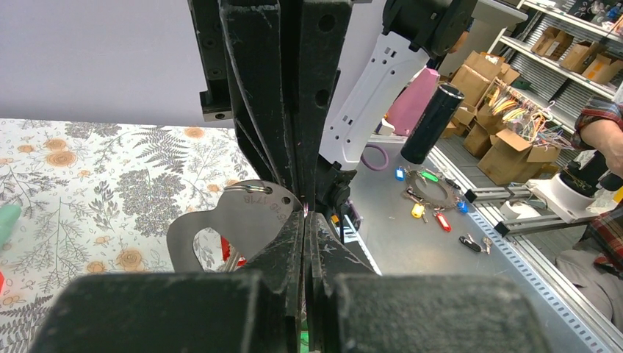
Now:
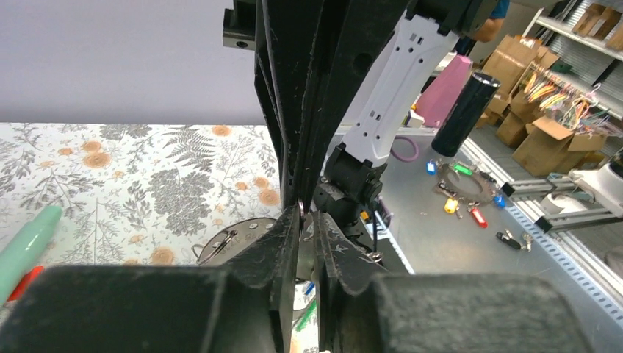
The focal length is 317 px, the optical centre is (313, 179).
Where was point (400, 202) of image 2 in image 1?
[370, 206]
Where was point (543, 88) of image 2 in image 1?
[505, 102]
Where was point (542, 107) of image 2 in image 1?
[505, 119]
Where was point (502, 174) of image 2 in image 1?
[465, 182]
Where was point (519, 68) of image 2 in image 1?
[484, 83]
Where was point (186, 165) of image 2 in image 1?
[157, 166]
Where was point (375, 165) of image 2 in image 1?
[344, 168]
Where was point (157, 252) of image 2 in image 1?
[124, 253]
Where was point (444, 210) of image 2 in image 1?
[411, 215]
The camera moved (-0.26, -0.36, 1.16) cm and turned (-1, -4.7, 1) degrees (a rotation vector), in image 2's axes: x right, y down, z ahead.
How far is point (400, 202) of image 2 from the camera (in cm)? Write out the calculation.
Same point in image 1: (370, 206)
Lens distortion: small
With the camera's turn undone = (370, 206) rotated by (1, 4.7, -1) degrees = (398, 200)
Parallax in x = 398 − 400 = -2 px, too small to triangulate
Estimated depth ≈ 64.6 cm
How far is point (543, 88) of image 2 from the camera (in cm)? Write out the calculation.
Same point in image 1: (505, 102)
Lens distortion: small
With the camera's turn undone = (505, 102) rotated by (1, 4.7, -1) degrees = (542, 88)
Parallax in x = 542 − 543 = -1 px, too small to triangulate
Estimated depth ≈ 282.8 cm
